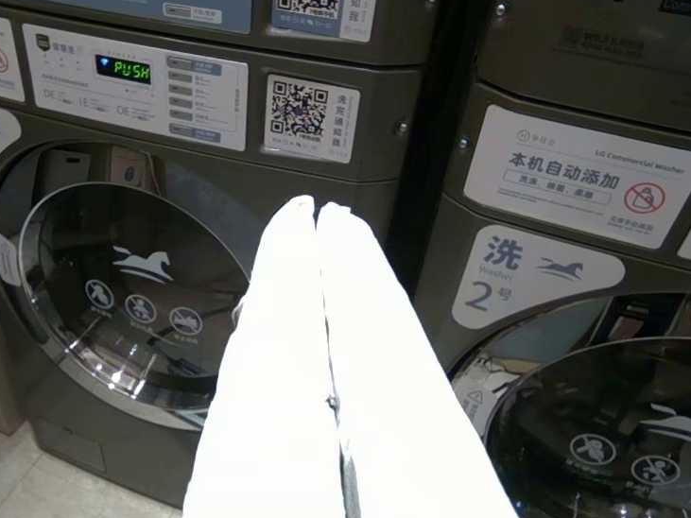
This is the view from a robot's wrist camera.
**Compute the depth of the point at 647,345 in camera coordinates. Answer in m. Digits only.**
0.73

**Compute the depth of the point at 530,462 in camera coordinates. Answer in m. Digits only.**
0.89

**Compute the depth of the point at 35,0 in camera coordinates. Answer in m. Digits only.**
0.65

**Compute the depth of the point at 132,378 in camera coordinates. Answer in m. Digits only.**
1.04

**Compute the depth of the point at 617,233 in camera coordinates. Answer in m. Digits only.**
0.65

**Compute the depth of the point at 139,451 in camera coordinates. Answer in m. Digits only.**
1.16

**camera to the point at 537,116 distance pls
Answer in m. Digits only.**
0.61

